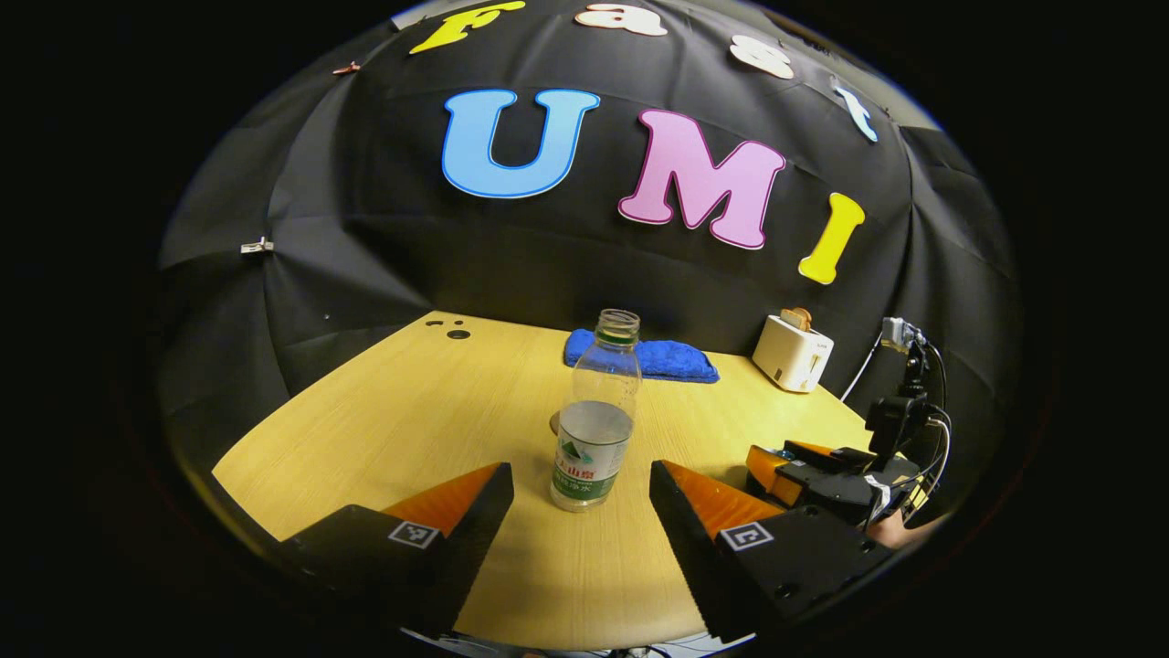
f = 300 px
Q: Judging by the image, how wide do you think the bottle is?
A: 50 millimetres
Q: Let me know the depth of the blue towel.
A: 599 millimetres
Q: please estimate depth for the bottle
A: 199 millimetres
